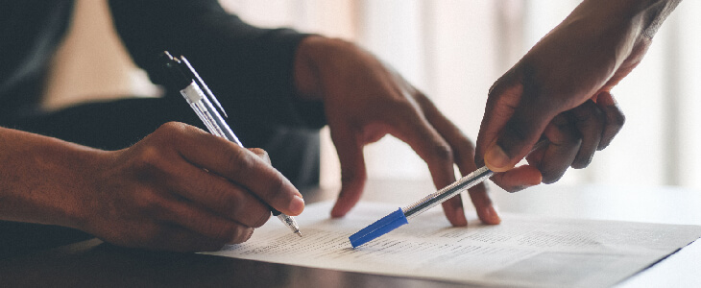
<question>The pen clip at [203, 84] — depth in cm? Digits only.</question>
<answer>46.9</answer>
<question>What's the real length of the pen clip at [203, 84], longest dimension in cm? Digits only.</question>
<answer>4.5</answer>
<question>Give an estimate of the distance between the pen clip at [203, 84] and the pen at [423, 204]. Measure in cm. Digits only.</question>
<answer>14.8</answer>
